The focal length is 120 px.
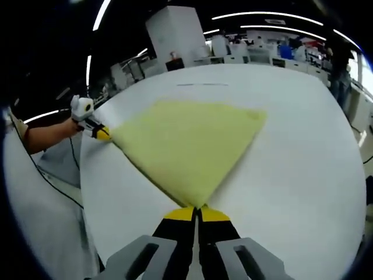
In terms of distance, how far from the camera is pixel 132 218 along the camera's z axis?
0.133 meters

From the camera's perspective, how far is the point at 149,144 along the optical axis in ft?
0.724

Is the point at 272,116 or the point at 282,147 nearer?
the point at 282,147

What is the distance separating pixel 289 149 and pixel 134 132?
0.327 meters

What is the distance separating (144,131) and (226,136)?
0.184 m

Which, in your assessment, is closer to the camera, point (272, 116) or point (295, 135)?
point (295, 135)

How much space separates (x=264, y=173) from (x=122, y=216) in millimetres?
203

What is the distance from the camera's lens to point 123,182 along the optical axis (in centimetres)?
18.4

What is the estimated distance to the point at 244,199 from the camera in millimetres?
121

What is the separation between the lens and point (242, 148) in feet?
0.543

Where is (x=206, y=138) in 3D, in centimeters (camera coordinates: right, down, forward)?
(2.2, -1.7, 19.6)

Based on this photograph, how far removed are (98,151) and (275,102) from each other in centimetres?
51.7

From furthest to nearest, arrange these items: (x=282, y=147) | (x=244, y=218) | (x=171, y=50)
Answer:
(x=171, y=50) → (x=282, y=147) → (x=244, y=218)

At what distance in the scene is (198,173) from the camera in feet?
0.498

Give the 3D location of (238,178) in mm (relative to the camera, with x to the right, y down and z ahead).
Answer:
(56, 37, 142)

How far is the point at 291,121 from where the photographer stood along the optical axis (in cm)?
18.4

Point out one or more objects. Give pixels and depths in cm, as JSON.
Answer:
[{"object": "strip", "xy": [201, 84], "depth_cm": 46.3}]

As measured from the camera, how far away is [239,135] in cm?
18.5
